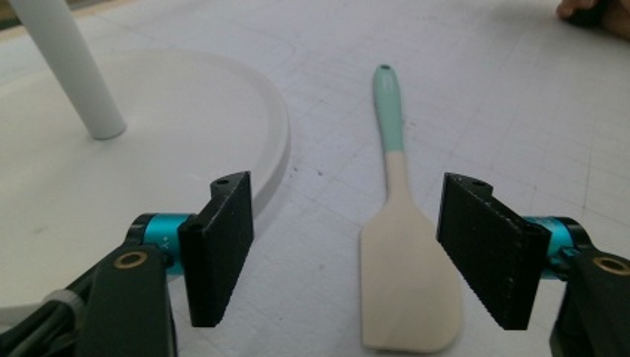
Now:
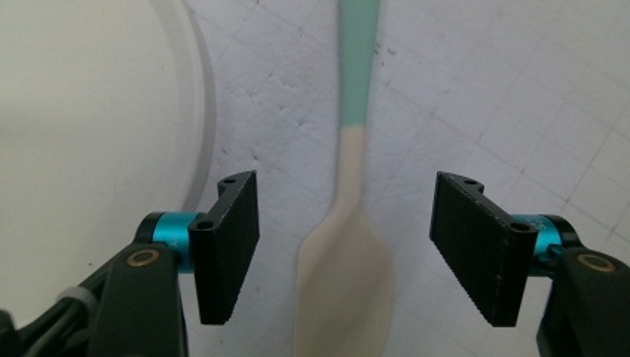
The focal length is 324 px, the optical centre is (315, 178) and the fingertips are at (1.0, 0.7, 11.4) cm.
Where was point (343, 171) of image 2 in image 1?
[391, 180]
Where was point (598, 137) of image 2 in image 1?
[582, 168]
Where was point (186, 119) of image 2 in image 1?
[273, 140]
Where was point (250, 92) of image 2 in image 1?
[316, 139]
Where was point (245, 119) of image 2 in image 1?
[312, 152]
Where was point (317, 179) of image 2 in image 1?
[370, 187]
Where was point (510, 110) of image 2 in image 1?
[508, 153]
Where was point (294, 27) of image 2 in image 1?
[346, 111]
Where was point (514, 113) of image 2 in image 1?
[512, 155]
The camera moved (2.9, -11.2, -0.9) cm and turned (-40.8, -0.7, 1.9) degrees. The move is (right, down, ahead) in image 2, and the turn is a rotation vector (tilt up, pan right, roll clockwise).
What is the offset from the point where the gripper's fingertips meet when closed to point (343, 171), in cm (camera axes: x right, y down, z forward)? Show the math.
Same point in image 1: (391, 180)
Lens distortion: small
With the camera's turn undone = (391, 180) rotated by (40.8, 0.7, -1.9) degrees = (416, -103)
Shift in y = -103 - 171 = -274 px
Pixels from centre = -103 - 178 = -281 px
Depth = (focal length · move down - pixels from centre · move ahead) / shift = (324 · (-11.2) - (-281) · (-0.9)) / (-274) = (-3628.8 - 252.9) / (-274) = -3881.7 / (-274) = 14.2 cm
Right of the camera = (x - centre x) · depth / focal length = (343 - 315) · 14.2 / 324 = 1.2 cm
Down from the camera = (y - centre y) · depth / focal length = (171 - 178) · 14.2 / 324 = -0.3 cm
From the fingertips = (right, down, depth) - fingertips = (1.2, -0.3, 14.2) - (1.0, 0.7, 11.4) = (0.2, -1.0, 2.8) cm
Between the fingers? no
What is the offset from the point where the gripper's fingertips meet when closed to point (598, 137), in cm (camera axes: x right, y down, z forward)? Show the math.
Same point in image 1: (582, 168)
Lens distortion: small
With the camera's turn undone = (582, 168) rotated by (40.8, 0.7, -1.9) degrees = (686, -137)
Shift in y = -137 - 137 = -274 px
Pixels from centre = -137 - 178 = -315 px
Depth = (focal length · move down - pixels from centre · move ahead) / shift = (324 · (-11.2) - (-315) · (-0.9)) / (-274) = (-3628.8 - 283.5) / (-274) = -3912.3 / (-274) = 14.3 cm
Right of the camera = (x - centre x) · depth / focal length = (598 - 315) · 14.3 / 324 = 12.5 cm
Down from the camera = (y - centre y) · depth / focal length = (137 - 178) · 14.3 / 324 = -1.8 cm
From the fingertips = (right, down, depth) - fingertips = (12.5, -1.8, 14.3) - (1.0, 0.7, 11.4) = (11.5, -2.5, 2.9) cm
Between the fingers? no
